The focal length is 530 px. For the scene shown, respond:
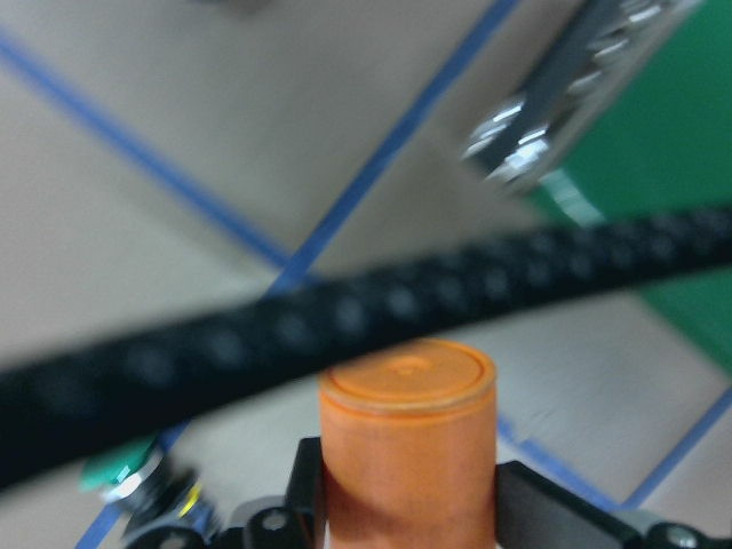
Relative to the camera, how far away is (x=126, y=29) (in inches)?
9.61

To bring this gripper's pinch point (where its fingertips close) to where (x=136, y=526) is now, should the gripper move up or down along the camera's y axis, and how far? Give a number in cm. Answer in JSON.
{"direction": "down", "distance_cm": 6.8}

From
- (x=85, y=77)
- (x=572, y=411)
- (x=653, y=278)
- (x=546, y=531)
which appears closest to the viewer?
(x=546, y=531)

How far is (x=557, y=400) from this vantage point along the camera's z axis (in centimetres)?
29.2

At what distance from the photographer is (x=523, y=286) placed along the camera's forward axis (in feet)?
0.674

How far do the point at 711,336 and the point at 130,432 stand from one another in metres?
0.216

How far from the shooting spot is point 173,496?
0.272m

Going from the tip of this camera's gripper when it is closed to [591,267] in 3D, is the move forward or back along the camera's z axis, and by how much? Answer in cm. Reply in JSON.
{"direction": "forward", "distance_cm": 4.5}

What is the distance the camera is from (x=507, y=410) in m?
0.292

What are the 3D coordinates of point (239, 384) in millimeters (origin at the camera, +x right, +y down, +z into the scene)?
(-39, 32, 159)

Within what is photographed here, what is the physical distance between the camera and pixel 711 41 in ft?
0.617

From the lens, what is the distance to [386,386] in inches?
5.10

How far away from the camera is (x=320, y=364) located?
16.0cm

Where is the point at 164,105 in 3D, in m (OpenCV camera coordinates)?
(-0.097, -0.081, 0.252)

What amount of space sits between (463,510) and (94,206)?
0.746 ft

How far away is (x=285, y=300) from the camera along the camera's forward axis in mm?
173

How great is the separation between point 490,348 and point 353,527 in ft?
0.599

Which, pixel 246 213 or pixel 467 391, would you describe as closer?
pixel 467 391

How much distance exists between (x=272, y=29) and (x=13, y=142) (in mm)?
135

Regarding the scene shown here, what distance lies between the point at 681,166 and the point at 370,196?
0.134 m

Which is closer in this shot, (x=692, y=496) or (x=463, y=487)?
(x=463, y=487)

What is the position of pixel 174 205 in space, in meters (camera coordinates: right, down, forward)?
(-0.096, -0.035, 0.261)

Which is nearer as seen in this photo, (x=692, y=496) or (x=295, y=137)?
(x=295, y=137)

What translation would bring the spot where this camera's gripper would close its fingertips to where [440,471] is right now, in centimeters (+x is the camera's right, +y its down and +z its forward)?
(0.4, -1.3, -3.9)

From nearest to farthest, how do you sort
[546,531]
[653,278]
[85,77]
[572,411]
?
[546,531]
[653,278]
[85,77]
[572,411]

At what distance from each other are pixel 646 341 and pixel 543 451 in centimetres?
8.3

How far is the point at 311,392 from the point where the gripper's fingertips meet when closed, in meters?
0.132
